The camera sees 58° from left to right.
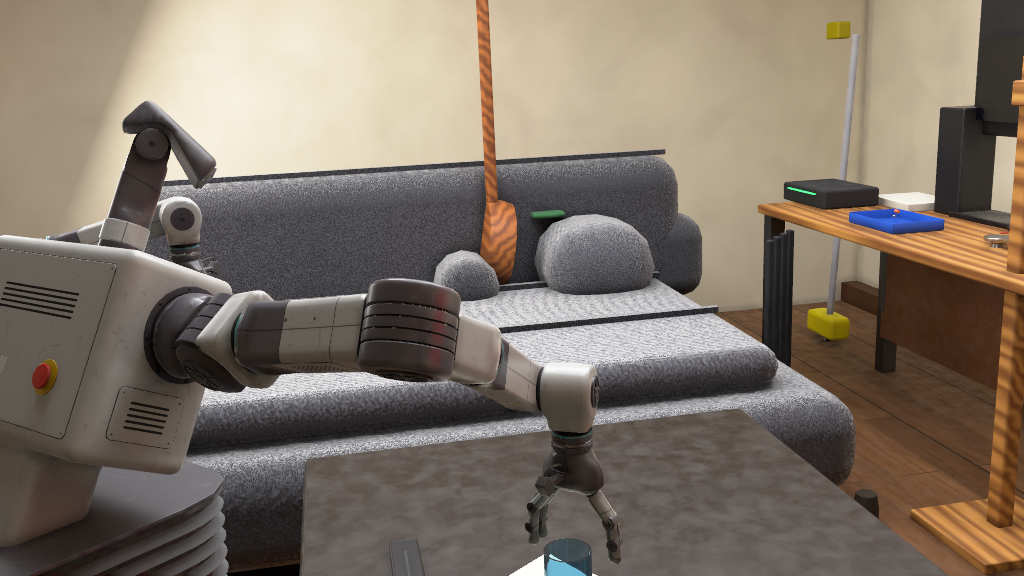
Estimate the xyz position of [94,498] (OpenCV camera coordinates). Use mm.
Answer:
(-602, 303, 1344)

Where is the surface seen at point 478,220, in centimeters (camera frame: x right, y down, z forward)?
(-13.0, -26.2, 362.2)

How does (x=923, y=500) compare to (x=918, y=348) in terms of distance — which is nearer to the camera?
(x=923, y=500)

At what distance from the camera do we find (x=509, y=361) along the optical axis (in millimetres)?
1177

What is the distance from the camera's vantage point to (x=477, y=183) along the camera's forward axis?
3.609m

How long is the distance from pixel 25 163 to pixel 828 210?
10.875 ft

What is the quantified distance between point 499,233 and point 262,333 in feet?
7.898

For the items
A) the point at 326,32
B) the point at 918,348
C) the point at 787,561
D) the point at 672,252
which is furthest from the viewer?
the point at 326,32

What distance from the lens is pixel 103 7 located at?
394.6cm

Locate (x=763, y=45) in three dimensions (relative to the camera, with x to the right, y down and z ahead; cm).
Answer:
(122.5, -118.1, 454.4)

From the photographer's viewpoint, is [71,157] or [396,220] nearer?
[396,220]

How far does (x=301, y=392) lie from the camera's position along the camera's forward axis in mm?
2475

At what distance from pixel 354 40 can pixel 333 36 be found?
0.305ft

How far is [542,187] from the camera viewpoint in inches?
143.75

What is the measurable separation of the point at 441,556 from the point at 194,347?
2.105 ft

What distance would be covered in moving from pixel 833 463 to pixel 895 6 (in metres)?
2.721

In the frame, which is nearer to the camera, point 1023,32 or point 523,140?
point 1023,32

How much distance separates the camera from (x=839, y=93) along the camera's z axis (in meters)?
4.675

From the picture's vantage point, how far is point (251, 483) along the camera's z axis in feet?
7.536

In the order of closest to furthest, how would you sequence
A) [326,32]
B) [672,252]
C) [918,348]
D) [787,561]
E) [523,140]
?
[787,561] < [918,348] < [672,252] < [326,32] < [523,140]

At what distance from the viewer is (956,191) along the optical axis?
3104 mm

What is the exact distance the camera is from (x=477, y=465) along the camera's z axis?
6.424 ft

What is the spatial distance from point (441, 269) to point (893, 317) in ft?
5.853
